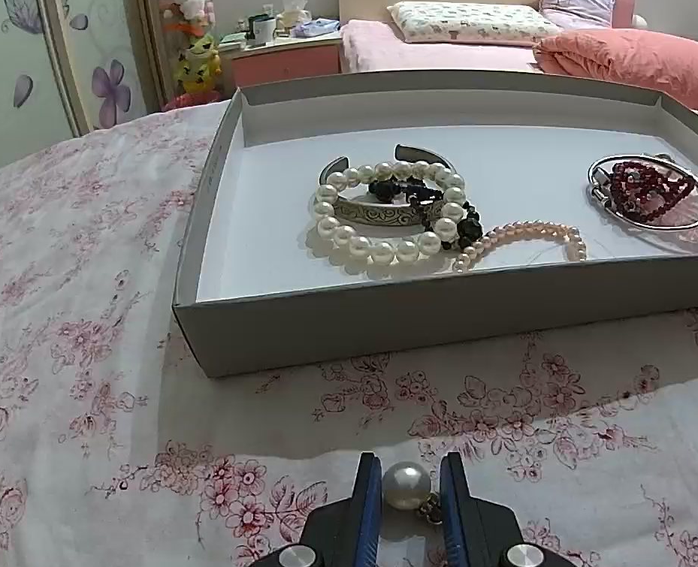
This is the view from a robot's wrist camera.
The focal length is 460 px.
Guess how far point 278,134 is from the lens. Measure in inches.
11.3
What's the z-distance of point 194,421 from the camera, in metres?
0.141
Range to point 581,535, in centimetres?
10.1
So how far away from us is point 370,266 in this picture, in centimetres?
18.7
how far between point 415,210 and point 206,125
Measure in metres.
0.212
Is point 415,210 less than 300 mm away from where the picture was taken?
Yep.
